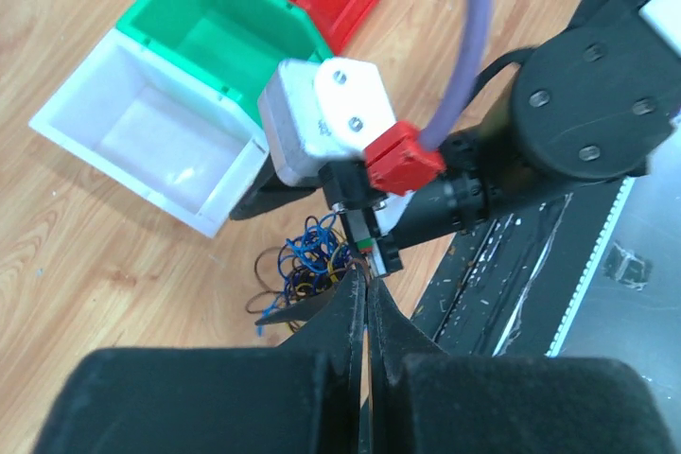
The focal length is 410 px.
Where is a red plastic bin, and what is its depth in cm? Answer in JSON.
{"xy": [339, 19], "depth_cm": 45.0}
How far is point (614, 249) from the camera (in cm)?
49.1
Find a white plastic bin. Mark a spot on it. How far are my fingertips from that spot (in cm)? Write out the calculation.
Where the fingertips would meet: pixel (365, 282), depth ≈ 14.9 cm
White plastic bin: pixel (133, 115), depth ≈ 45.1 cm
Forward = object depth - fingertip depth = 45.1 - 14.9 = 30.2 cm
Right of the fingertips ≈ -26.0 cm
Down from the fingertips ≈ -14.7 cm
Total distance = √(forward² + right² + down²) = √(30.2² + (-26.0)² + (-14.7)²) = 42.5 cm
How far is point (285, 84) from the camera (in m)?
0.146
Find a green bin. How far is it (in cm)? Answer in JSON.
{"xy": [225, 40], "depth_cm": 48.1}
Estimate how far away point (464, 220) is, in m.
0.228
